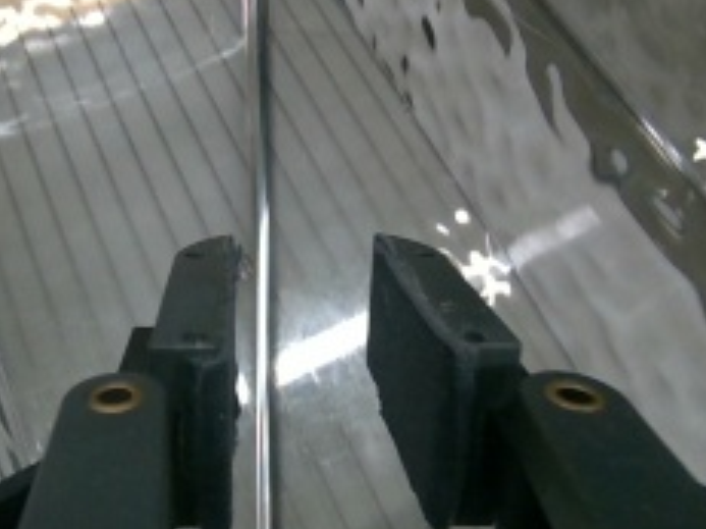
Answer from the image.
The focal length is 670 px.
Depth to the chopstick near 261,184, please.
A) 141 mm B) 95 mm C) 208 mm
C

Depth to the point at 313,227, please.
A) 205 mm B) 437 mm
A

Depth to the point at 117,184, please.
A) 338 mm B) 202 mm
B

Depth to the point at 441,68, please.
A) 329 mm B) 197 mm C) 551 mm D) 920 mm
B

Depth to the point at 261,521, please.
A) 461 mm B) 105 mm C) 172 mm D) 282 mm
C

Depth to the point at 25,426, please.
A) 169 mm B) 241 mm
A

